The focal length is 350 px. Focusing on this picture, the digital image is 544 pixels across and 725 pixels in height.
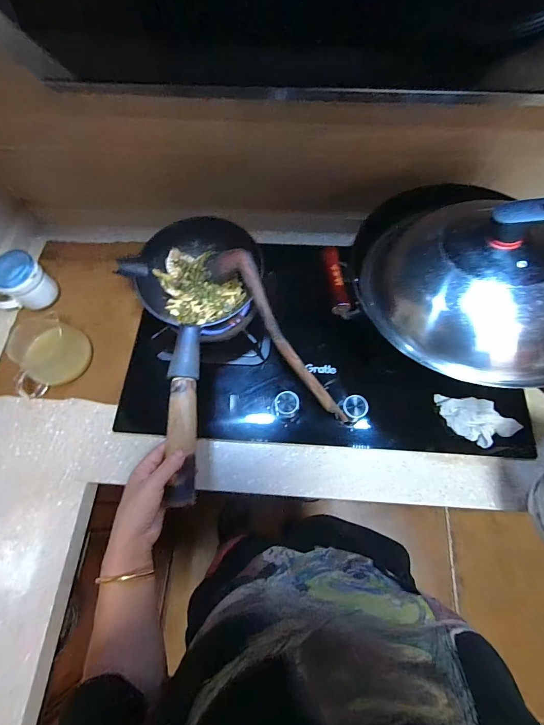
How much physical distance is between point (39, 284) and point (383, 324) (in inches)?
26.59

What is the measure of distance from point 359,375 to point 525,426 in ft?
1.014

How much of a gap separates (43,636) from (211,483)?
0.323 meters

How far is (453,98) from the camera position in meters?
0.649

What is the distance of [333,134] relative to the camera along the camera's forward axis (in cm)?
81.5

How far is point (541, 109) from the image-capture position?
61.9 centimetres

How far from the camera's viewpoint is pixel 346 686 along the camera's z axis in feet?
0.699

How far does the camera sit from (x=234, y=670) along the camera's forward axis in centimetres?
22.9

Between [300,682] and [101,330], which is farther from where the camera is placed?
[101,330]

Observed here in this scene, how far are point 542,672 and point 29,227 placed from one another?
1990 millimetres

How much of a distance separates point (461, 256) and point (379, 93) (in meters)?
0.500

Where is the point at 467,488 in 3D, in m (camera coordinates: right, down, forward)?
(0.333, 0.214, 0.578)

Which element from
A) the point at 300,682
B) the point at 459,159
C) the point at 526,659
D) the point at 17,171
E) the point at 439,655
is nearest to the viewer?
the point at 300,682

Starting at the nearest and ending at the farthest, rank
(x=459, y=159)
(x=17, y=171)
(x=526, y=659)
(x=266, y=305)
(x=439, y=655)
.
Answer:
(x=439, y=655) < (x=266, y=305) < (x=459, y=159) < (x=17, y=171) < (x=526, y=659)

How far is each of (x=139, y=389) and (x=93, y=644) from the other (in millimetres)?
404

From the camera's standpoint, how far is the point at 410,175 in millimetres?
777

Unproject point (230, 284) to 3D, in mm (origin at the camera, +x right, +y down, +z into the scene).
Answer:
(-77, -145, 653)

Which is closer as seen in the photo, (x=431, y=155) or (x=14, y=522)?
(x=14, y=522)

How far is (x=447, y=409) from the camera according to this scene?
2.024 ft

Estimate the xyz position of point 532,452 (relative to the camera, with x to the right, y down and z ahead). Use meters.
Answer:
(0.461, 0.159, 0.595)

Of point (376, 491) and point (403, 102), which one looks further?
point (403, 102)

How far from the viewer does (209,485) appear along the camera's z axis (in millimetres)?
607

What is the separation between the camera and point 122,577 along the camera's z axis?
398 millimetres
